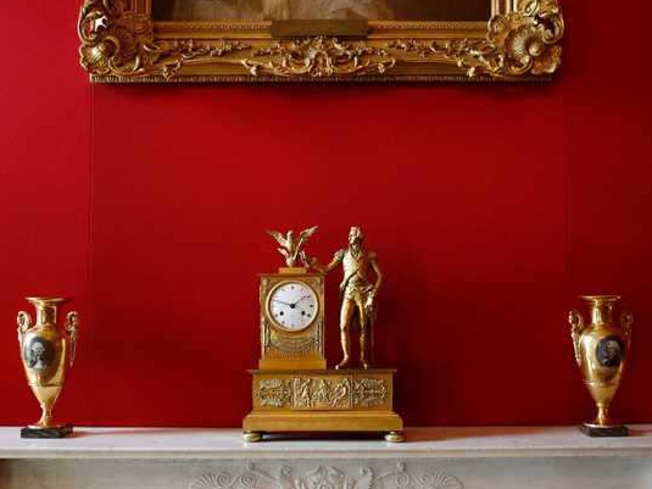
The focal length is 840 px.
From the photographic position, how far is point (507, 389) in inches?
138

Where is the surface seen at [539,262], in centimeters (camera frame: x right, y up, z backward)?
(90, -8, -354)

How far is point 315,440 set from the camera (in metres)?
3.16

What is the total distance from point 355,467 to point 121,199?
148 centimetres

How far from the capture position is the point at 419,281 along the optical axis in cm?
354

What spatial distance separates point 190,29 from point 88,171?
0.74m

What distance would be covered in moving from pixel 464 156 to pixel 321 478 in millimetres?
1463

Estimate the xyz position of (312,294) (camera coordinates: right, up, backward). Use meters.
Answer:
(-0.05, -0.19, -3.20)

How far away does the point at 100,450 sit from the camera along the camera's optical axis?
9.88 feet

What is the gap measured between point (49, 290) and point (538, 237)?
2072 millimetres

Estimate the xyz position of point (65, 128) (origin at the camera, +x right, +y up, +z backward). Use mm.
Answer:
(-1110, 492, -3563)

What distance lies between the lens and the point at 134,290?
3509mm

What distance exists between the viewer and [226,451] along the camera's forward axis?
3.00 meters

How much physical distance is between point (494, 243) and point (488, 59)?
0.78m

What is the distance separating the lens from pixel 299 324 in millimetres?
3191

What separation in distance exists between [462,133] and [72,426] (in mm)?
2006

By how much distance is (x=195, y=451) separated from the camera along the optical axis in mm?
3003

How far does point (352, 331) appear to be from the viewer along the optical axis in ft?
11.3
